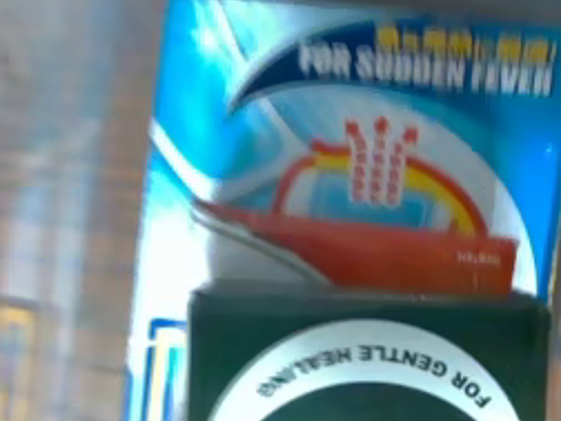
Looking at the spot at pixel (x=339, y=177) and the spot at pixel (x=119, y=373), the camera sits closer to the spot at pixel (x=339, y=177).
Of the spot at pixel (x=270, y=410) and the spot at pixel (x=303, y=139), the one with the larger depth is the spot at pixel (x=303, y=139).
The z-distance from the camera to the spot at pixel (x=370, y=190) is 18.0 cm.
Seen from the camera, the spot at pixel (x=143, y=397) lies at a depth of 17.7 cm.
